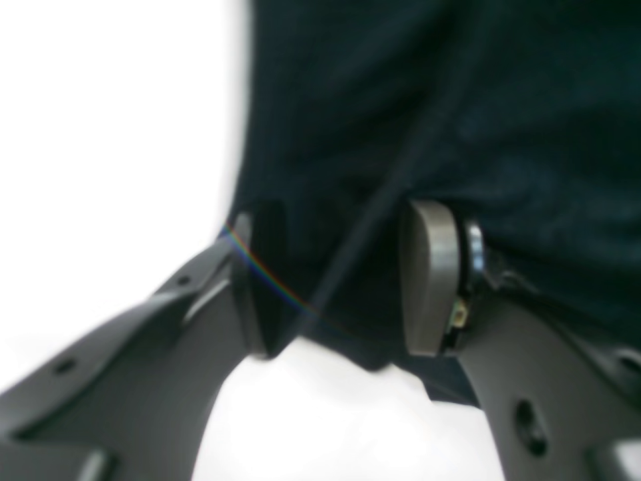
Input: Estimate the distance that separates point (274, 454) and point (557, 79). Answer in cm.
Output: ~19.0 cm
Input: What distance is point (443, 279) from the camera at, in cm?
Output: ~8.4 cm
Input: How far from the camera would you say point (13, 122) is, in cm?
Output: ~16.6 cm
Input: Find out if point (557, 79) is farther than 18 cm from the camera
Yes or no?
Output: no
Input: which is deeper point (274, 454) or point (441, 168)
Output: point (274, 454)
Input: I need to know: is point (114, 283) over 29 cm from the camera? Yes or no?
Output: no
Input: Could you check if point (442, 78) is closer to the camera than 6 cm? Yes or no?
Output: no
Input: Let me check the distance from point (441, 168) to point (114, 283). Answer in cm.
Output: ~14.8 cm
